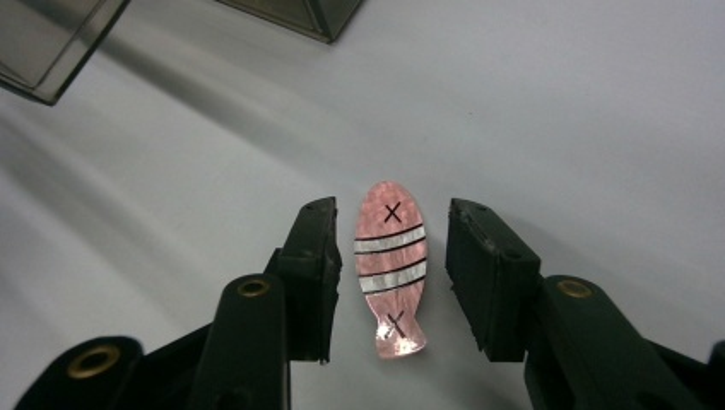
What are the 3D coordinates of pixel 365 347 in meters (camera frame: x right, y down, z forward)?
(0.001, 0.045, 0.116)

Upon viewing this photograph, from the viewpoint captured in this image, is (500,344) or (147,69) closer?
(500,344)

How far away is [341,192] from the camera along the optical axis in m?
0.13

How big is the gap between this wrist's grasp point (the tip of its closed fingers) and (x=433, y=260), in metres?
0.02

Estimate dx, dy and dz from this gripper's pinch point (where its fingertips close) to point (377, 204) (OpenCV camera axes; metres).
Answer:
(-0.004, -0.007, 0.013)

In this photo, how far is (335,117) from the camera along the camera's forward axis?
14.3cm

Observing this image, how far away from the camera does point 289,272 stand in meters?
0.06

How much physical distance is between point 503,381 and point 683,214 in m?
0.07

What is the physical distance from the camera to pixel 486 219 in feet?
0.26

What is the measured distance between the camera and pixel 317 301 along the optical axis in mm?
62

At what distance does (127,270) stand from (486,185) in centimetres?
13.7

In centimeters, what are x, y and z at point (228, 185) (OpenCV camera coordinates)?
(-5.2, -0.7, 14.4)

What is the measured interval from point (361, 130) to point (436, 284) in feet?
0.20

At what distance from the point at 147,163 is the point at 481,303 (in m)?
0.15

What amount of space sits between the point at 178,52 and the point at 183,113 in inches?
1.35

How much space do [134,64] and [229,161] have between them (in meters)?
0.08

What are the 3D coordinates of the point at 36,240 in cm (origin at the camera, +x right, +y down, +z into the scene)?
(-13.8, 1.5, 15.7)

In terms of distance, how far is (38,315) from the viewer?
0.476ft

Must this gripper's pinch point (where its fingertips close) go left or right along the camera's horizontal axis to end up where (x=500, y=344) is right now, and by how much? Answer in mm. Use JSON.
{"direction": "right", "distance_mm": 17}

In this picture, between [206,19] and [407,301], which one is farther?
[206,19]

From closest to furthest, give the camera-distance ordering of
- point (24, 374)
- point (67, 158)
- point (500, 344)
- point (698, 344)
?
point (500, 344)
point (698, 344)
point (24, 374)
point (67, 158)

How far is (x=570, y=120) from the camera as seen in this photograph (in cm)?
12.3

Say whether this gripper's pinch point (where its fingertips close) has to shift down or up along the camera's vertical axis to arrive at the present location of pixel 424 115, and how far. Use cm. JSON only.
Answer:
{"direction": "up", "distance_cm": 3.9}

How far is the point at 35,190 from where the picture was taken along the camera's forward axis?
16.5cm

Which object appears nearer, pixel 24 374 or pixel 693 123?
pixel 693 123

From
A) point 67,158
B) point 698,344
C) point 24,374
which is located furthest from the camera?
point 67,158

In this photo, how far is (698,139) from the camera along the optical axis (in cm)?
11.3
